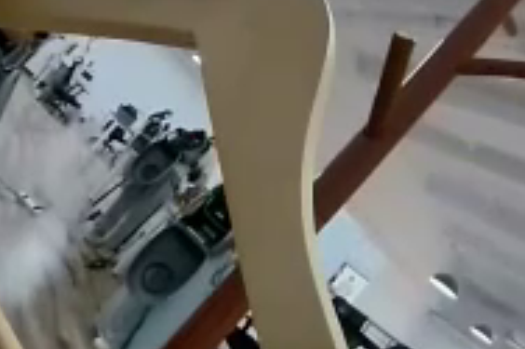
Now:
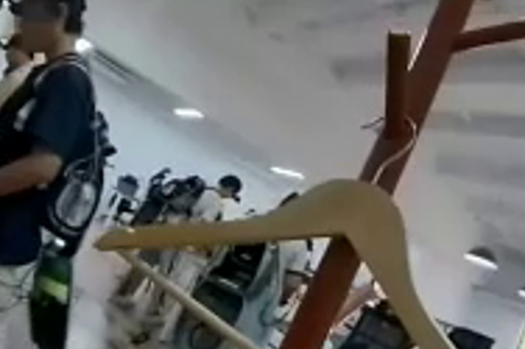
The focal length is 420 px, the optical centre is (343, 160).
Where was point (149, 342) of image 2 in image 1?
[103, 270]
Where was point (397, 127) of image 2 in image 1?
[380, 129]
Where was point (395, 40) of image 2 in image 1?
[398, 42]
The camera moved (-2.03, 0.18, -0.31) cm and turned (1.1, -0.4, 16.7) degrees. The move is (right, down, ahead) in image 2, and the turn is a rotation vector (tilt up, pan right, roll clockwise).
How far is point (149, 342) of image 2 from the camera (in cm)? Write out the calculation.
Same point in image 1: (103, 270)
Lens distortion: too large to triangulate
Depth by eye ≈ 284.6 cm
